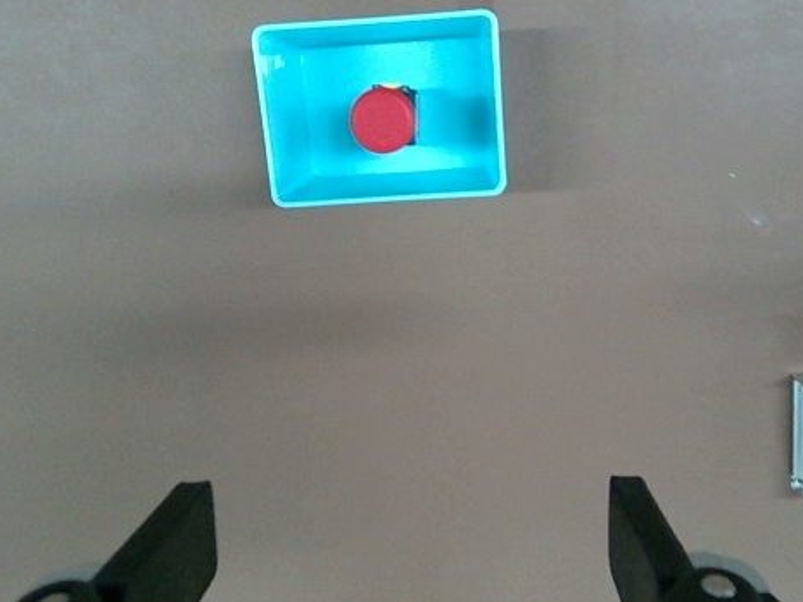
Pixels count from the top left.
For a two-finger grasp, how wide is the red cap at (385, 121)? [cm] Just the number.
3.7
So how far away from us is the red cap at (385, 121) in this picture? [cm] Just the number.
39.0
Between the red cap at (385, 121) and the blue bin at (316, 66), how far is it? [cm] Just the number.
10.0
